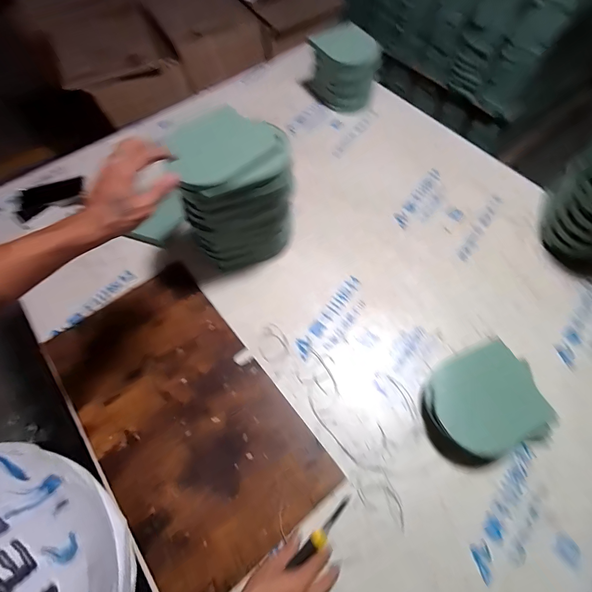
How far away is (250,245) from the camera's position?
2.389ft

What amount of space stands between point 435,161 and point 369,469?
0.763 metres

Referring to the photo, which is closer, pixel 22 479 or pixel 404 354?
pixel 22 479

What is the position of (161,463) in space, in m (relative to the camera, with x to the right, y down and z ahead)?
(-0.232, 0.289, 0.590)

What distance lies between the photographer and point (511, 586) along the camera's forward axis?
20.36 inches

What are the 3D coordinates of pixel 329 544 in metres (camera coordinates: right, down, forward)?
(0.051, 0.376, 0.518)

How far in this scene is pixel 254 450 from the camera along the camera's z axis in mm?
604

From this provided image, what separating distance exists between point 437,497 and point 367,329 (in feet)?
1.016

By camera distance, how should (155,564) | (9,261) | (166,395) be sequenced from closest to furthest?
(9,261) → (155,564) → (166,395)

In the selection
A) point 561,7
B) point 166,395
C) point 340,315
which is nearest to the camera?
point 166,395

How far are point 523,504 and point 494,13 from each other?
5.134ft

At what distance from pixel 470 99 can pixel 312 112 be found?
877 millimetres

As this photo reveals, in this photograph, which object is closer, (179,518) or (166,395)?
(179,518)

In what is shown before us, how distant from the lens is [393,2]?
1.372m

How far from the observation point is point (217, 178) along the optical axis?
0.545 meters

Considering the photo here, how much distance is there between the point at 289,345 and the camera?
687 millimetres

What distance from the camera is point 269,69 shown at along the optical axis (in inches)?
41.29

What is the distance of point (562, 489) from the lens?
1.943 feet

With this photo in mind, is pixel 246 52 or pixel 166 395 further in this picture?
pixel 246 52

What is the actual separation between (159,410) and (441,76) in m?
1.672

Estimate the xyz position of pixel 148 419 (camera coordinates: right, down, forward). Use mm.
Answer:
(-267, 223, 619)

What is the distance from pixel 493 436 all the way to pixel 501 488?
9.3 centimetres

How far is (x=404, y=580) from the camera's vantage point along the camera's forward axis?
1.681 feet
